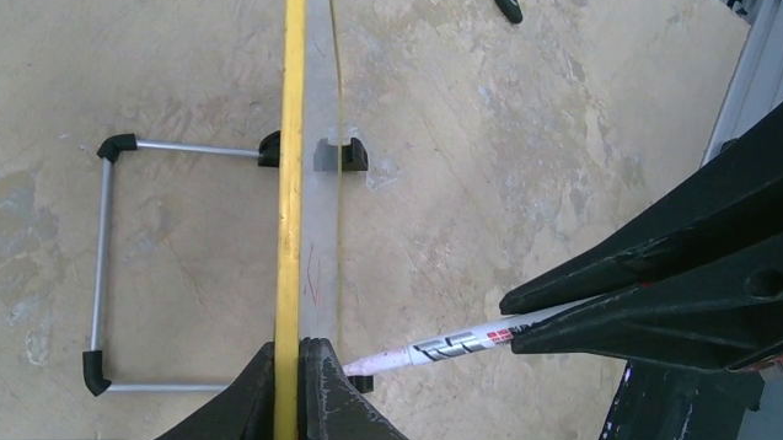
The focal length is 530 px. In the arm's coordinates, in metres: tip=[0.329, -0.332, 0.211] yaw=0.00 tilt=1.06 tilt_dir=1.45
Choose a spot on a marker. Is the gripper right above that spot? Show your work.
Marker: at (472, 339)
Where the gripper would land: (243, 359)
Gap right in the image: about 0.076 m
Gap up in the image: about 0.006 m
Image right, in the arm's axes = (cos(yaw), sin(yaw)) = (cos(0.00), sin(0.00)) = (1.000, 0.000)
Image up, in the arm's axes = (-sin(yaw), cos(yaw)) = (0.000, 1.000)
Move = gap right * image right + gap up * image up = 0.076 * (1.000, 0.000) + 0.006 * (0.000, 1.000) = (0.076, 0.006) m
Goal = tip + move = (0.329, -0.332) + (0.076, 0.006) = (0.405, -0.326) m
Distance to move = sqrt(0.076^2 + 0.006^2) = 0.076 m
Lined up (within 0.02 m)? 0.076 >= 0.02, so no
